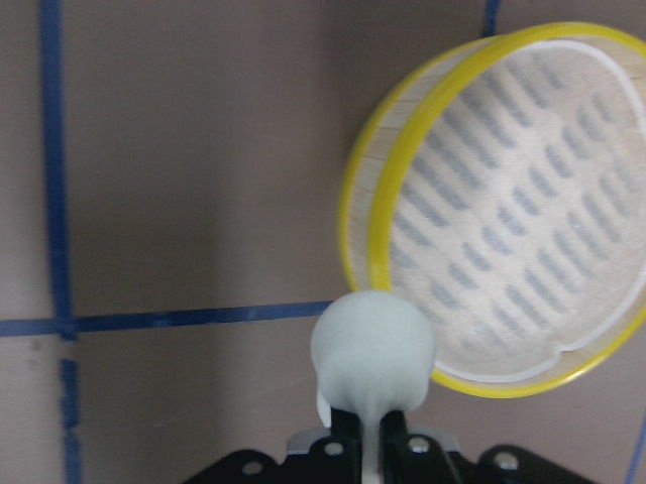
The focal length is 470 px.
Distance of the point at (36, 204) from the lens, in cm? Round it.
~26 centimetres
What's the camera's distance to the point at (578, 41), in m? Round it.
~0.26 metres
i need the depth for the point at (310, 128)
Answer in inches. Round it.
~11 inches
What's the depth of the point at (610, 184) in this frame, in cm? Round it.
~32 centimetres
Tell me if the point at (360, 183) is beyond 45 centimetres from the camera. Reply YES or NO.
NO
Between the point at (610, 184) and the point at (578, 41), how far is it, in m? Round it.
~0.10 metres
